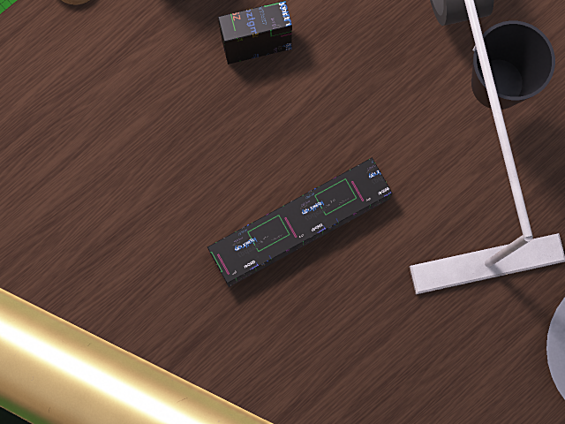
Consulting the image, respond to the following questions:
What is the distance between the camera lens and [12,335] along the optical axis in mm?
672

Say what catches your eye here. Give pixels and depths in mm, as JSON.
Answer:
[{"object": "cup", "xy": [514, 63], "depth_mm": 1215}]

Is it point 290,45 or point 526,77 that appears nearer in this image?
point 526,77

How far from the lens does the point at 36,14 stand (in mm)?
1348

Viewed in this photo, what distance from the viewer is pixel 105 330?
1297mm

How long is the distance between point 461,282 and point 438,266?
0.094 feet

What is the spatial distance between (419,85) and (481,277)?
217 mm

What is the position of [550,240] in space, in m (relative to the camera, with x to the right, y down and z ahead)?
(0.279, 0.030, 1.299)

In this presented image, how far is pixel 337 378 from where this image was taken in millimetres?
1290

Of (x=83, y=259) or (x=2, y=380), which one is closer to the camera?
(x=2, y=380)

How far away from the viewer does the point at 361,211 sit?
50.62 inches

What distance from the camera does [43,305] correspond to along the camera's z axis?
1.301m

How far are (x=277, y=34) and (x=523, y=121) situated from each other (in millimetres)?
280

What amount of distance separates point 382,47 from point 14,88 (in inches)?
15.67

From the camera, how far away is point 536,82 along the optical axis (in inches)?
46.05

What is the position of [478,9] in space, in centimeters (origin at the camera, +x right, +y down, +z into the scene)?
(19.4, -20.1, 123.6)

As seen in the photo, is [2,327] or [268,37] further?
[268,37]

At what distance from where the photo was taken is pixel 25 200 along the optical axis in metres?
1.318
